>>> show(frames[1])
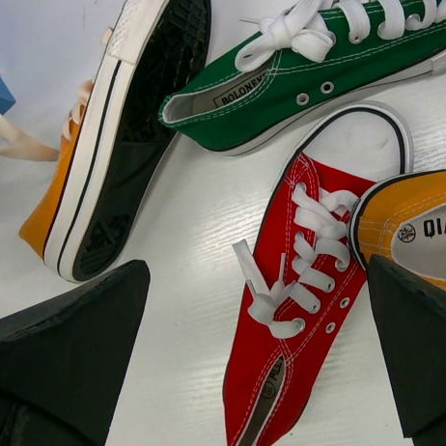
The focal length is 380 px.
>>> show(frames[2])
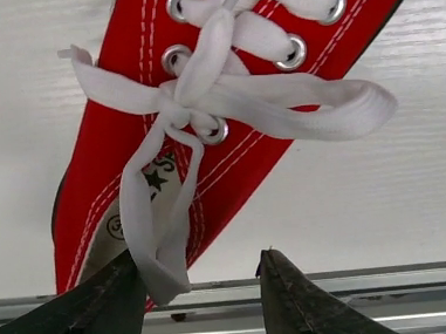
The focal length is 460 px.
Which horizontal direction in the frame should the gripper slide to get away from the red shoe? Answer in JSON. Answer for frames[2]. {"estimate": "left"}
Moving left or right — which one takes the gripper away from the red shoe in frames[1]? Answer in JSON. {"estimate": "left"}
